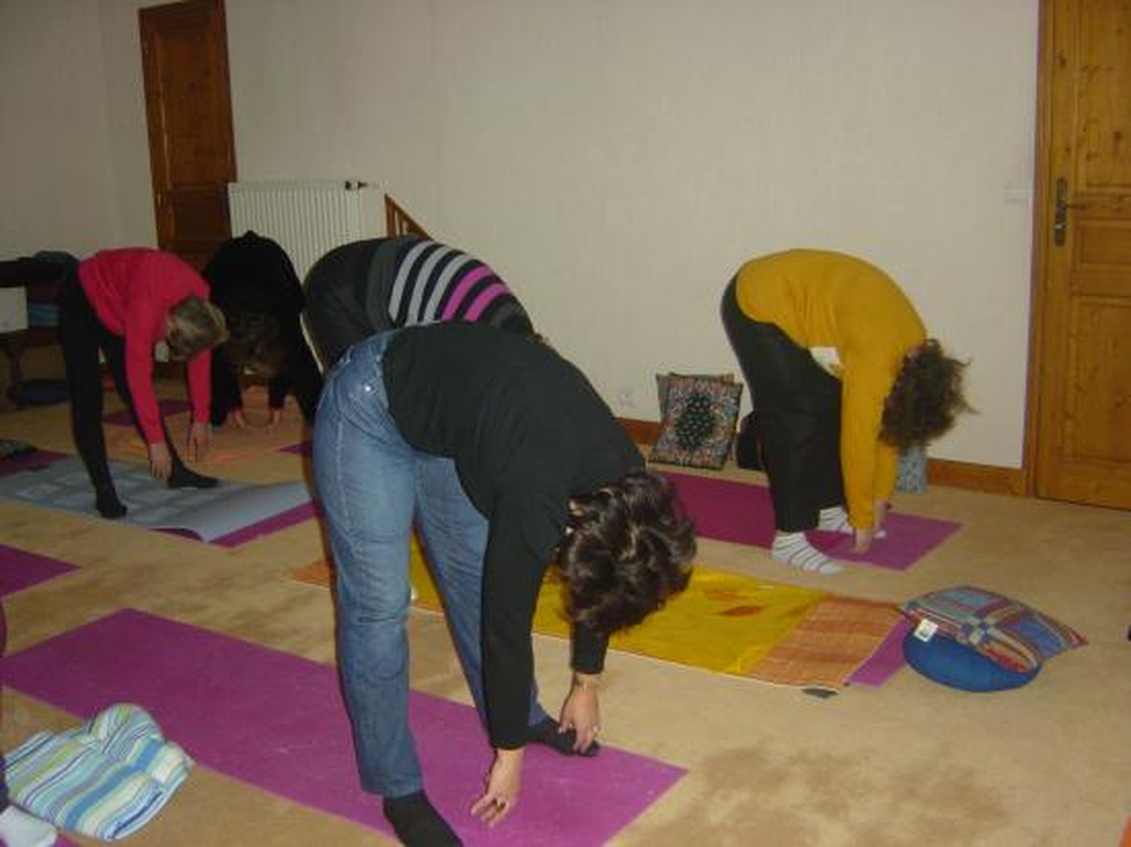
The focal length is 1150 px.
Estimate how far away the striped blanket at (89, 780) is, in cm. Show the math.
Opposite edges: (38, 819), (151, 714)
Real size ≈ 29.4 cm
Apparent size = √((151 - 38)² + (819 - 714)²) = 154 px
Distance = focal length · real size / apparent size = 1150 · 29.4 / 154 = 219.5 cm
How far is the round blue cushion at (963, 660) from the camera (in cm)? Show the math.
Opposite edges: (904, 639), (1028, 683)
Real size ≈ 28.7 cm
Apparent size = √((1028 - 904)² + (683 - 639)²) = 132 px
Distance = focal length · real size / apparent size = 1150 · 28.7 / 132 = 250.0 cm
